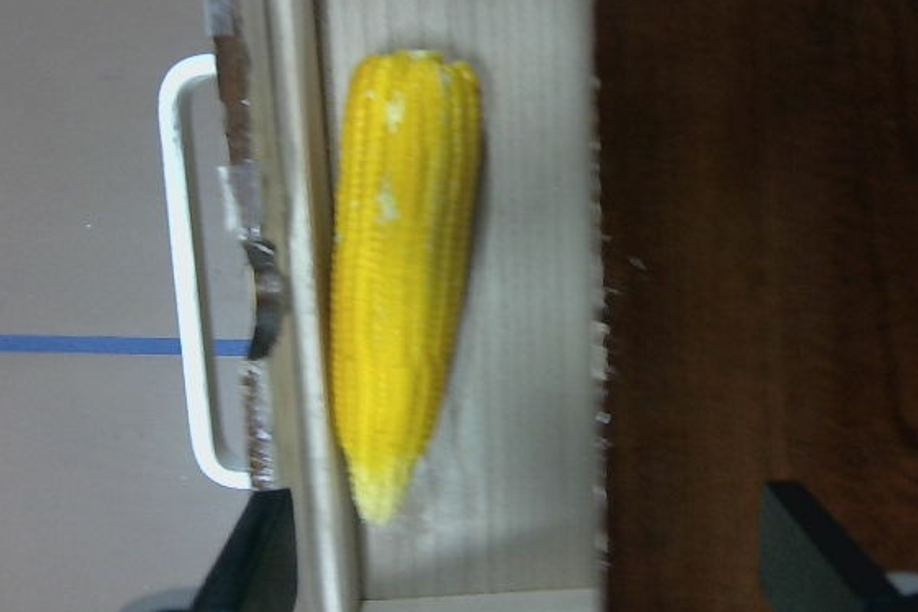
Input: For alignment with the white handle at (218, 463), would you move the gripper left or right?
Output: left
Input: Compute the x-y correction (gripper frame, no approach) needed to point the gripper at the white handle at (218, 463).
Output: 16.0 centimeters to the left / 11.5 centimeters down
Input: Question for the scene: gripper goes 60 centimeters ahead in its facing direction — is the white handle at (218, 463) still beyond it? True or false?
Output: false
